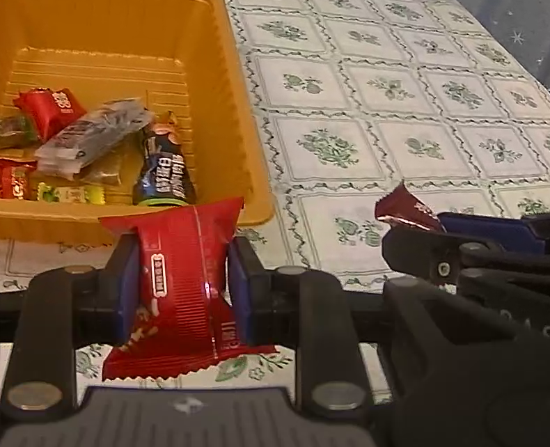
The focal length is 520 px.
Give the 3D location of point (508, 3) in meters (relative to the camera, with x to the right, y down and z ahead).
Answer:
(0.521, -0.436, 0.965)

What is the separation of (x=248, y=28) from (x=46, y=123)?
10.54 inches

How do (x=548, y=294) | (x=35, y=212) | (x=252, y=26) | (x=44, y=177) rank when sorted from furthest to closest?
(x=252, y=26) > (x=44, y=177) > (x=35, y=212) > (x=548, y=294)

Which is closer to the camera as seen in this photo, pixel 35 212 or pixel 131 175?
pixel 35 212

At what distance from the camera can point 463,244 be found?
0.594 ft

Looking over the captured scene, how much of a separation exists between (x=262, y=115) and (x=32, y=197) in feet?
0.684

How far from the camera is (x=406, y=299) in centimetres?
9.7

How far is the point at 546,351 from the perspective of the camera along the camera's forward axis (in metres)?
0.074

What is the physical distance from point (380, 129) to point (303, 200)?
0.422 feet

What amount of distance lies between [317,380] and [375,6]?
0.653 m

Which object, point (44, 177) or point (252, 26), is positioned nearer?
point (44, 177)

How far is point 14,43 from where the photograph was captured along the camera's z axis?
1.308 ft

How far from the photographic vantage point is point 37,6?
0.393 meters

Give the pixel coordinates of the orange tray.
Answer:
(90,224)

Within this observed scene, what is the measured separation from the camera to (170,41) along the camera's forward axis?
1.463 ft

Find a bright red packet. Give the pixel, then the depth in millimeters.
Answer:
[184,273], 137 millimeters

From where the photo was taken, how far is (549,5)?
3.028 ft

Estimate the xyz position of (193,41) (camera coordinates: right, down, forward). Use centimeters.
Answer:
(-7.1, -16.3, 44.2)

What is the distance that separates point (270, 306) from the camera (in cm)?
10.4
